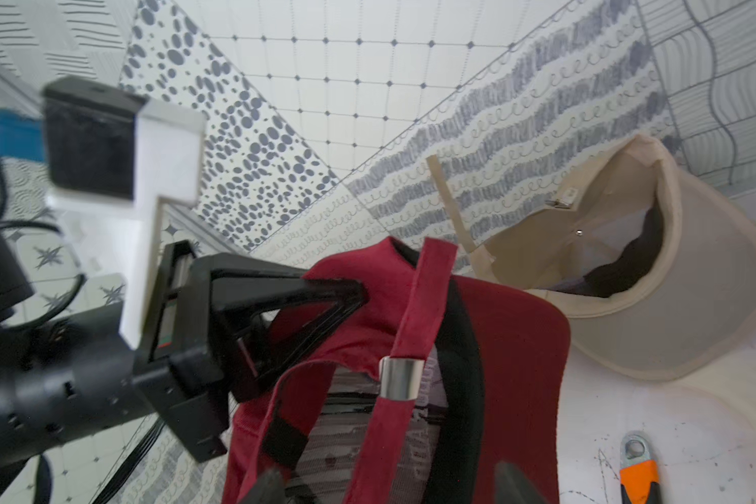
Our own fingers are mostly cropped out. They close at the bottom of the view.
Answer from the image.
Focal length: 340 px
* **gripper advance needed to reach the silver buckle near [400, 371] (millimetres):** 58
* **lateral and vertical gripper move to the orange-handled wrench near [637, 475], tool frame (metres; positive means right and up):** (0.217, -0.177)
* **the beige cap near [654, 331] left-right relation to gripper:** right
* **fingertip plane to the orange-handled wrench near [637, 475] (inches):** 5.3
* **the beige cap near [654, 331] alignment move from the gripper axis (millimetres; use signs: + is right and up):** (264, -96)
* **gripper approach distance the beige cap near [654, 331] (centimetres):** 22.4
